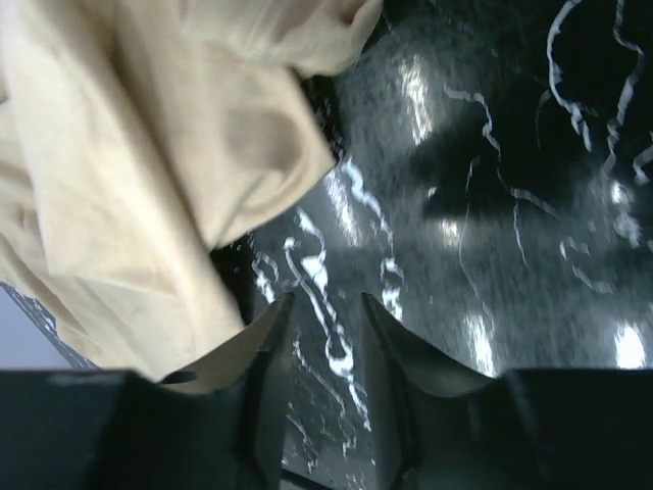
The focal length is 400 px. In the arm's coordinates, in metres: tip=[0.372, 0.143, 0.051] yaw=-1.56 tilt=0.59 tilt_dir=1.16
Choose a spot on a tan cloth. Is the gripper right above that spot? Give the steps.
Tan cloth: at (159, 133)
Going straight down, the gripper lands at: (375, 244)
Offset right in the picture ≈ -0.094 m
Offset up in the picture ≈ 0.042 m
Picture right, in the arm's axes = (cos(yaw), sin(yaw)) = (cos(-1.56), sin(-1.56)) = (0.011, -1.000)
Picture up, in the arm's axes = (-sin(yaw), cos(yaw)) = (1.000, 0.011)
Move = offset right × picture right + offset up × picture up = -0.094 × (0.011, -1.000) + 0.042 × (1.000, 0.011) = (0.041, 0.094) m
New position = tip + move = (0.372, 0.143) + (0.041, 0.094) = (0.413, 0.237) m
Length of the move = √(0.041² + 0.094²) = 0.103 m
Lined up (within 0.02 m)? 0.103 ≥ 0.02, so no
